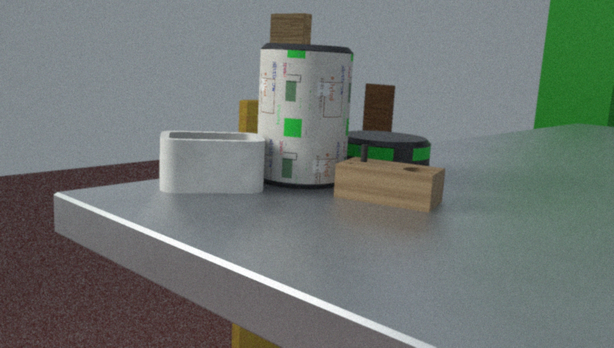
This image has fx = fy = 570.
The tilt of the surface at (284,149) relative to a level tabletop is 90°.
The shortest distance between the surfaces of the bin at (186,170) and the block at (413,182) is 0.054 meters.
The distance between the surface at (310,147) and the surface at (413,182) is 0.085 meters.
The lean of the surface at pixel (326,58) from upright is 0°.
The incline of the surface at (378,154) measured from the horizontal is 90°.
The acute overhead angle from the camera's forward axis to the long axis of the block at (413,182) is 65°.
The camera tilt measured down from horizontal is 11°.
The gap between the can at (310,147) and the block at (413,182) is 0.009 meters.
